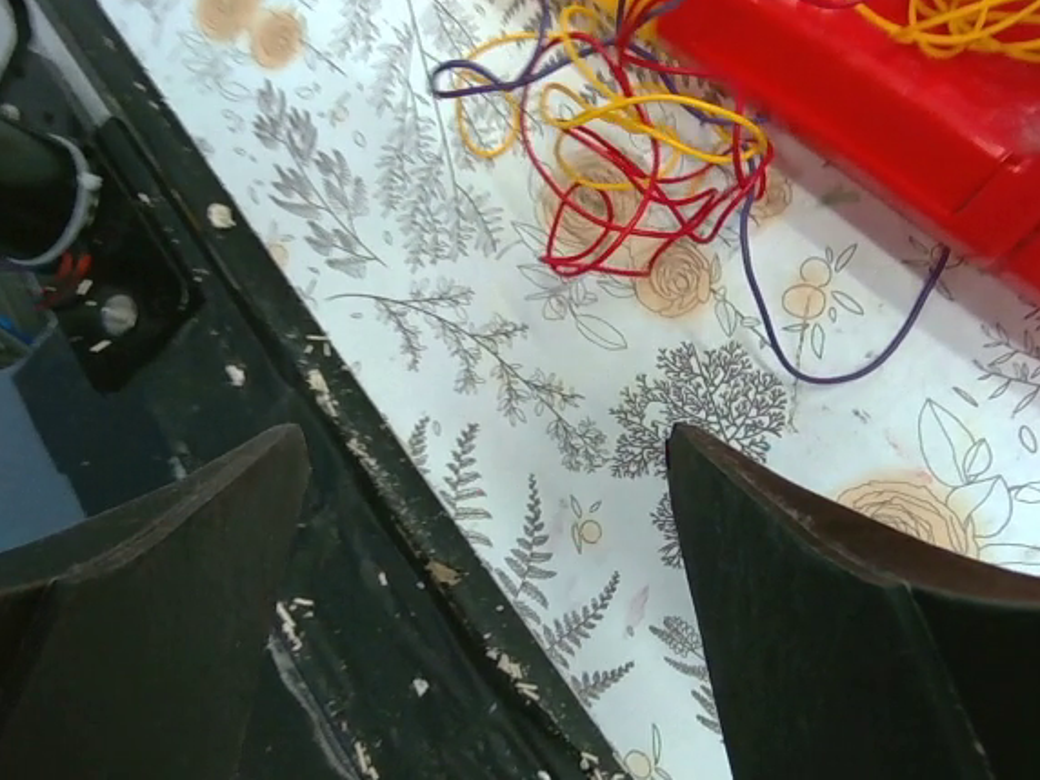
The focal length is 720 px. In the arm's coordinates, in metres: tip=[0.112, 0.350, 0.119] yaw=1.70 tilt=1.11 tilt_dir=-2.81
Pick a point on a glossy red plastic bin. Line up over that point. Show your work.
Glossy red plastic bin: at (960, 139)
Where the gripper would land: (602, 463)
Error right in the picture ≈ 0.105 m
Error up in the picture ≈ 0.077 m
Picture right, in the arm's axes = (cos(yaw), sin(yaw)) = (cos(1.70), sin(1.70)) = (-0.129, 0.992)
Picture up, in the arm's axes = (-sin(yaw), cos(yaw)) = (-0.992, -0.129)
Move = error right * picture right + error up * picture up = 0.105 * (-0.129, 0.992) + 0.077 * (-0.992, -0.129) = (-0.090, 0.094) m
New position = tip + move = (0.112, 0.350) + (-0.090, 0.094) = (0.022, 0.444) m
Distance to move = sqrt((-0.090)^2 + 0.094^2) = 0.130 m
Lined up before the move (within 0.02 m)? 0.130 >= 0.02, so no
